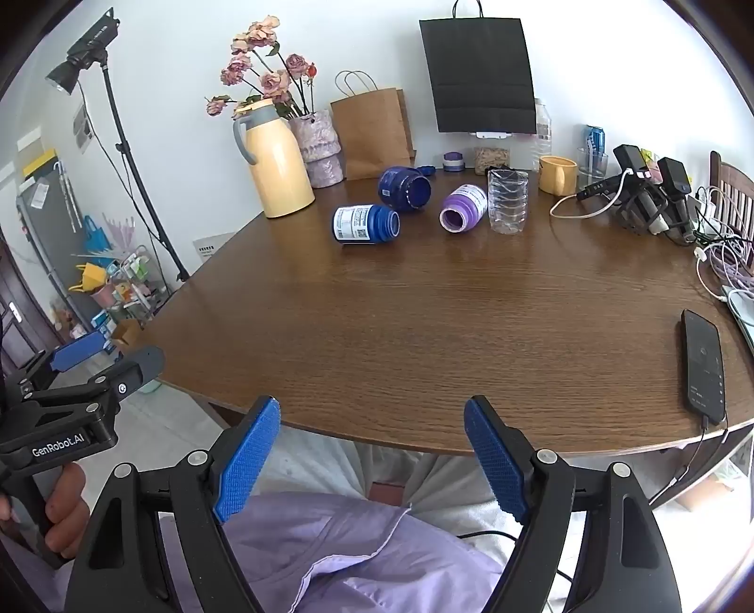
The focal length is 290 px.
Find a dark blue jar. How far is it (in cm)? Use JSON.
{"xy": [367, 224], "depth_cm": 41.7}
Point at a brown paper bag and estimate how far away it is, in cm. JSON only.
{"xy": [370, 122], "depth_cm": 66.9}
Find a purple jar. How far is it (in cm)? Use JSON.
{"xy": [464, 207], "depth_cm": 40.1}
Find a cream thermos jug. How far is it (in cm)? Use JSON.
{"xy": [271, 152], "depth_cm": 57.1}
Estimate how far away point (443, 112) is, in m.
0.56
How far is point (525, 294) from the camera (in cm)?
30.9
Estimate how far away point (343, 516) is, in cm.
22.3
